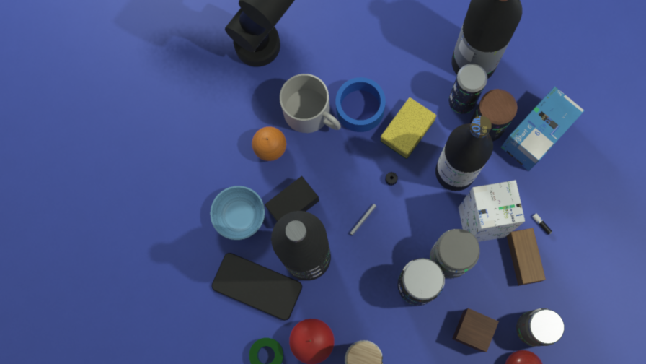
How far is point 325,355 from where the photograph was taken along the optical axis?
1340 millimetres

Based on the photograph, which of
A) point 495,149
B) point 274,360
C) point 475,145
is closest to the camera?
point 475,145

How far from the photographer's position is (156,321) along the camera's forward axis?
141.8cm

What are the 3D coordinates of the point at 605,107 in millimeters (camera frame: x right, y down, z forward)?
(542, -142, 1476)

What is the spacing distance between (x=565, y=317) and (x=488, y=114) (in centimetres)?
39.4

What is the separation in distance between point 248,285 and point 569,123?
2.143 ft

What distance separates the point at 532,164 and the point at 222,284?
2.008 ft

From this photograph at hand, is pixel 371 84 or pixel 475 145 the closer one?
pixel 475 145

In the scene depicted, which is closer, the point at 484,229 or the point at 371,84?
the point at 484,229

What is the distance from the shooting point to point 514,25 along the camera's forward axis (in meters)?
1.268

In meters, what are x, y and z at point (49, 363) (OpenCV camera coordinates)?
(-0.501, 0.332, 1.408)

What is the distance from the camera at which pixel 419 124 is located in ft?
4.755

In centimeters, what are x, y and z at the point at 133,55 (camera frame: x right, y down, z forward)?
(-37.9, -25.1, 153.5)

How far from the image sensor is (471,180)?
4.548 feet

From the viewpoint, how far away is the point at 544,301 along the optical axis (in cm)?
140.1

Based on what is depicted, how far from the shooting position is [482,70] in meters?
1.361

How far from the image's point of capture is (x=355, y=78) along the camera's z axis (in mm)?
1457

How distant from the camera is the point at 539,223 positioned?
1.423 meters

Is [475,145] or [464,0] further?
[464,0]

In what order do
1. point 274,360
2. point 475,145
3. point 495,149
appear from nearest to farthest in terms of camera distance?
1. point 475,145
2. point 274,360
3. point 495,149

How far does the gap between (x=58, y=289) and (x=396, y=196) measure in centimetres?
65.8

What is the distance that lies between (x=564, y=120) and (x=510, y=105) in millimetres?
114

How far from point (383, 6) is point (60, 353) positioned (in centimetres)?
90.6
